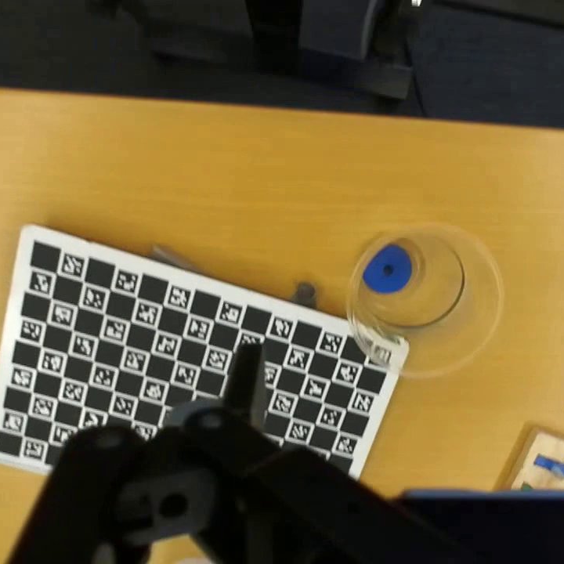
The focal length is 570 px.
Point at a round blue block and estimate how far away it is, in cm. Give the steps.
Position in the image: (388, 269)
Edges: (371, 289), (408, 253)
Size in pixels = √((408 - 371)² + (289 - 253)²) = 52 px
Actual size ≈ 3.9 cm
Distance from the camera = focal length · actual size / size in pixels = 570 · 3.9 / 52 = 42.8 cm
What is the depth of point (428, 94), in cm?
138.0
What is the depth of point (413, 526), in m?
0.077
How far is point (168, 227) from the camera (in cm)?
43.2
